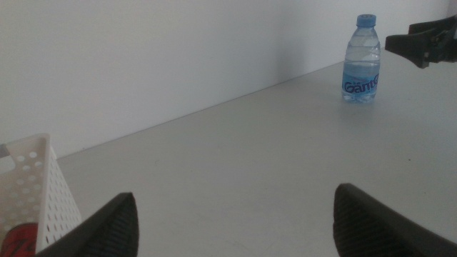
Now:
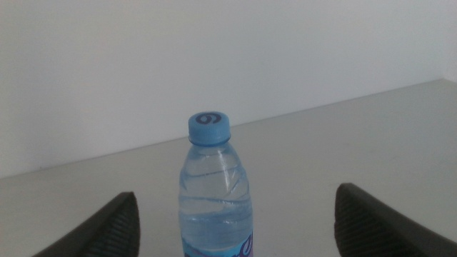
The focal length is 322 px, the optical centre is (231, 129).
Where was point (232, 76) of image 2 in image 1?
[219, 59]
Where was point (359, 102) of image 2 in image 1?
[328, 65]
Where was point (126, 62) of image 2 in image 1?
[134, 61]
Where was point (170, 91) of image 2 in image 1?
[171, 78]
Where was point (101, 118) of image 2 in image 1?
[120, 107]
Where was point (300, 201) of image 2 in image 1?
[281, 153]
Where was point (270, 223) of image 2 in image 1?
[260, 171]
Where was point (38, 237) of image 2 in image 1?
[96, 201]
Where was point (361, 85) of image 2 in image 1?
[328, 51]
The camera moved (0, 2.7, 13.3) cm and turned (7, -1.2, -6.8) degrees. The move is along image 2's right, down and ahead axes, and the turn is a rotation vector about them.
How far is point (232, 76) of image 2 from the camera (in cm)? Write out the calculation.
In image 1: (219, 59)
Lens distortion: small
Corrected for the turn = (219, 59) rotated by (-7, 1.2, 6.8) degrees = (232, 99)
Disparity in y = 99 - 76 = 23 px
Pixels from centre = 99 - 129 = -30 px
Depth = (focal length * move down - pixels from centre * move ahead) / disparity = (322 * 2.7 - (-30) * 13.3) / 23 = (869.4 - (-399)) / 23 = 1268.4 / 23 = 55.1 cm
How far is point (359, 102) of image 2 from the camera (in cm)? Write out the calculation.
In image 1: (328, 65)
Lens distortion: small
Corrected for the turn = (328, 65) rotated by (-7, 1.2, 6.8) degrees = (338, 117)
Disparity in x = 338 - 359 = -21 px
Pixels from centre = 338 - 231 = 107 px
Depth = (focal length * move right - pixels from centre * move ahead) / disparity = (322 * 0 - 107 * 13.3) / (-21) = (0 - 1423.1) / (-21) = -1423.1 / (-21) = 67.8 cm
